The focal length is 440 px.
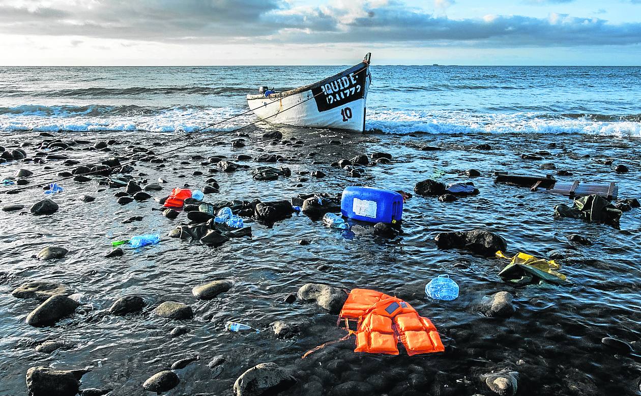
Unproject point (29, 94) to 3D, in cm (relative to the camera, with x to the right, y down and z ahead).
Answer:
(-2445, -868, 3659)

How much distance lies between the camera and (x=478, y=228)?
692 centimetres

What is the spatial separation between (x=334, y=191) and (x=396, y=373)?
19.1 feet

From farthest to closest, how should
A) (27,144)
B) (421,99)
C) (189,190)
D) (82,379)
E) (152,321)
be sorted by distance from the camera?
(421,99) > (27,144) > (189,190) > (152,321) > (82,379)

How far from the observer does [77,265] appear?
5.57m

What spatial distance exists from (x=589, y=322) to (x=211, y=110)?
25696mm

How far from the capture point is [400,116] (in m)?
22.8

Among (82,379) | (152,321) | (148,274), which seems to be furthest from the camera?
(148,274)

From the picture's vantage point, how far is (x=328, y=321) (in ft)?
14.1

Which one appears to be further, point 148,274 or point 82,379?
point 148,274

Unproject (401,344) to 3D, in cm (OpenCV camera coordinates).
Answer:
(72, 130, 386)

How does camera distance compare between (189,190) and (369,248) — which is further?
(189,190)

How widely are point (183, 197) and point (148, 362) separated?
4904 mm

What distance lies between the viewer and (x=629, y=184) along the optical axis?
380 inches

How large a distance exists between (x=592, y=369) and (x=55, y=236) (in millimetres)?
6997

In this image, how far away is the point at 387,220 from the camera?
22.8ft

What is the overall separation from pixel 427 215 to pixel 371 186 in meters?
2.28

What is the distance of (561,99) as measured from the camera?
31359 millimetres

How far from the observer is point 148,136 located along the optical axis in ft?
59.9

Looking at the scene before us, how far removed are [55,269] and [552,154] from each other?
45.1ft

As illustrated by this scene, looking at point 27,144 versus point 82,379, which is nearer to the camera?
point 82,379

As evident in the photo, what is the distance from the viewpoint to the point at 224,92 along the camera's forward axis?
39.8 metres

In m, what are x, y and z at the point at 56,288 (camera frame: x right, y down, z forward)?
(-2.98, 1.02, 4.91)
